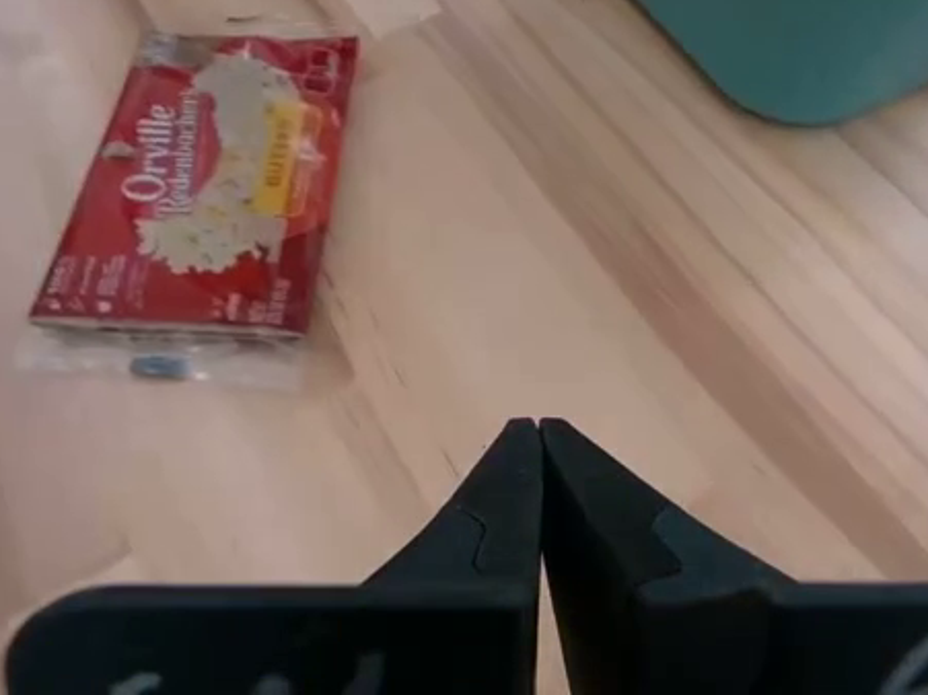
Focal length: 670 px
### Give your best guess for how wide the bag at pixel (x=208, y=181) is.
Something like 4.0 inches.

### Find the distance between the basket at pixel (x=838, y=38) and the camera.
The camera is 10.5 inches from the basket at pixel (x=838, y=38).

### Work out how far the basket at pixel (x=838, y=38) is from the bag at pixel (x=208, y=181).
Somewhere around 10.4 inches.

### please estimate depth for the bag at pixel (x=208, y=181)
Maybe 10.9 inches.

